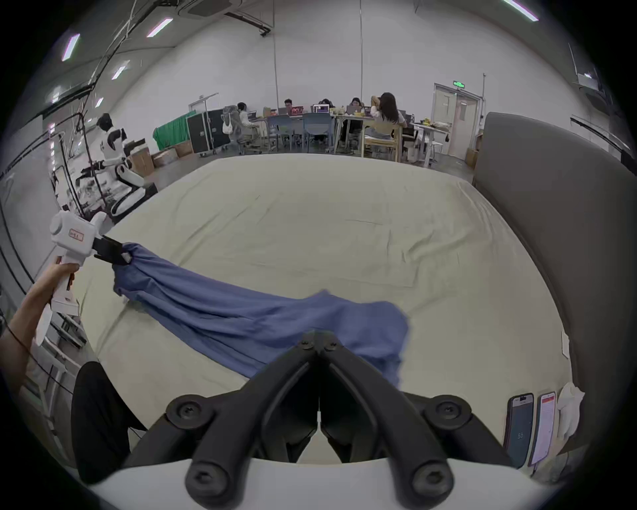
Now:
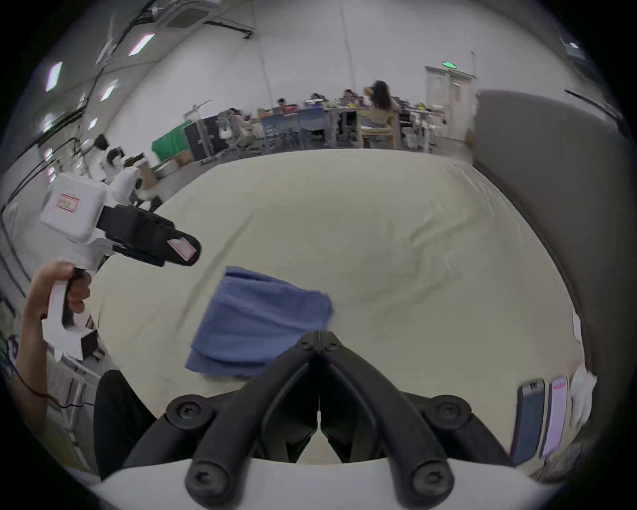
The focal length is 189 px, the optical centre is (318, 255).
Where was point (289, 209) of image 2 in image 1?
[288, 209]
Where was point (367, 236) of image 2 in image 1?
[365, 244]
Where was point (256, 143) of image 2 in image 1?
[257, 142]
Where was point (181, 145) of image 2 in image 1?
[182, 135]
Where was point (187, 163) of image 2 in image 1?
[186, 154]
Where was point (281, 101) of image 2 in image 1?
[288, 102]
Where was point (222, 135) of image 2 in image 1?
[224, 130]
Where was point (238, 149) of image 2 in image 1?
[238, 146]
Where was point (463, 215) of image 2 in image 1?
[461, 232]
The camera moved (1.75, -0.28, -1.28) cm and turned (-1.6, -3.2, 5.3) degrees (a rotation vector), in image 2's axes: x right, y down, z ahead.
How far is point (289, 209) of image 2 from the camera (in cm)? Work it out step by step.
Match in image 1: (288, 209)
Lens distortion: small
With the camera's turn undone = (288, 209) rotated by (1.6, 3.2, -5.3) degrees = (294, 206)
Shift in x = 294 - 289 = 5 px, too small to triangulate
Depth by eye ≈ 60.5 cm
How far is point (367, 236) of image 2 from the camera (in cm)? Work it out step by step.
Match in image 1: (365, 244)
Lens distortion: small
With the camera's turn undone = (365, 244) rotated by (1.6, 3.2, -5.3) degrees = (375, 234)
Shift in x = 375 - 367 = 8 px, too small to triangulate
Depth by eye ≈ 46.1 cm
